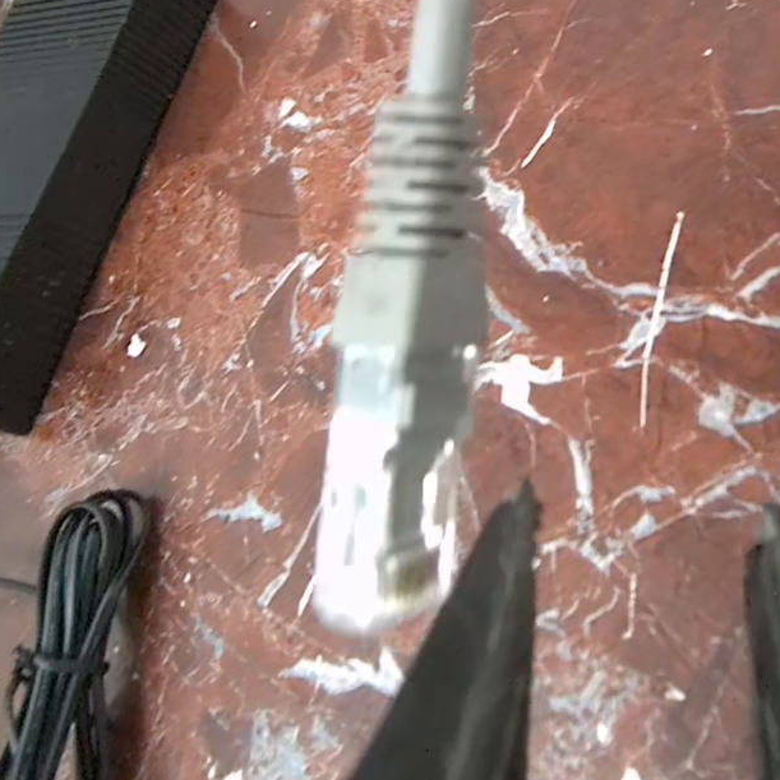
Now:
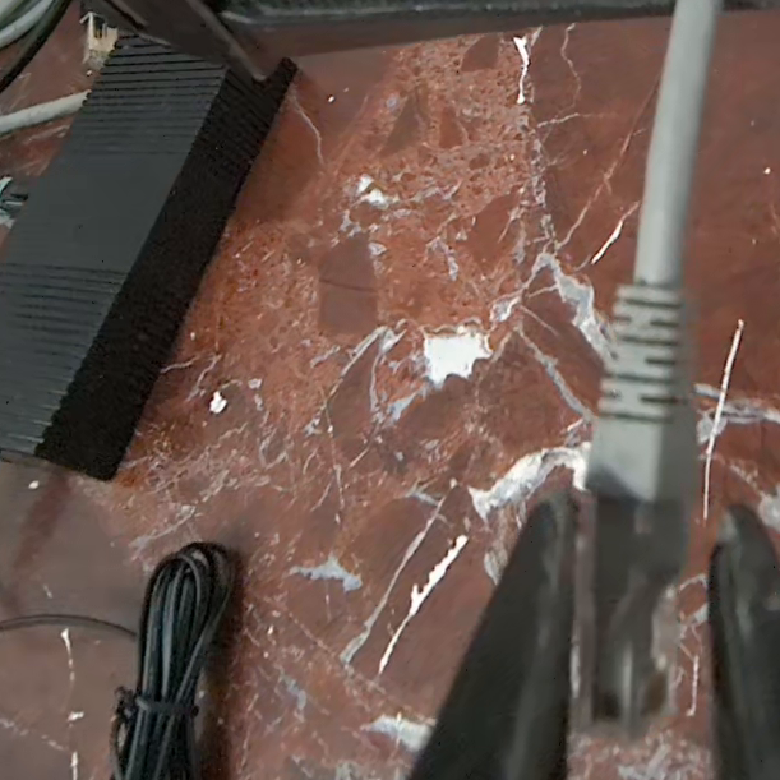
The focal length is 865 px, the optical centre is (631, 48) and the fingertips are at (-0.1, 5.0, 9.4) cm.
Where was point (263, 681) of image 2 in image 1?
[179, 631]
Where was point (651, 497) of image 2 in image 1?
[404, 341]
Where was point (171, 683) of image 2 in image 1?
[75, 640]
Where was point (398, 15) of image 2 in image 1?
out of view
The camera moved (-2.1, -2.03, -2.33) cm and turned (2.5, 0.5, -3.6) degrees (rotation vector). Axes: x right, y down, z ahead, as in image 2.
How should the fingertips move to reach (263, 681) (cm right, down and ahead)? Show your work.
Match in image 1: (179, 631)
Lens distortion: small
Without the rotation = (179, 631) rotated by (-2.5, -0.5, 3.6) degrees = (117, 659)
Disparity in x = 117 - 263 = -146 px
Pixels from centre = 117 - 631 = -514 px
Depth = (focal length · move right - pixels from centre · move ahead) / disparity = (865 · (-2.1) - (-514) · (-2.33)) / (-146) = (-1816.5 - 1197.62) / (-146) = -3014.12 / (-146) = 20.6 cm
Right of the camera ≈ -8.8 cm
Down from the camera ≈ 14.1 cm
From the fingertips = (right, down, depth) - fingertips = (-8.8, 14.1, 20.6) - (-0.1, 5.0, 9.4) = (-8.7, 9.1, 11.2) cm
Between the fingers? no
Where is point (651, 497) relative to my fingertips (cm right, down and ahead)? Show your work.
Match in image 1: (404, 341)
Lens distortion: small
Without the rotation = (404, 341) rotated by (-2.5, -0.5, 3.6) degrees = (373, 369)
Disparity in x = 373 - 651 = -278 px
Pixels from centre = 373 - 631 = -258 px
Depth = (focal length · move right - pixels from centre · move ahead) / disparity = (865 · (-2.1) - (-258) · (-2.33)) / (-278) = (-1816.5 - 601.14) / (-278) = -2417.64 / (-278) = 8.7 cm
Right of the camera ≈ 0.2 cm
Down from the camera ≈ 4.2 cm
From the fingertips = (right, down, depth) - fingertips = (0.2, 4.2, 8.7) - (-0.1, 5.0, 9.4) = (0.3, -0.8, -0.7) cm
Between the fingers? maybe
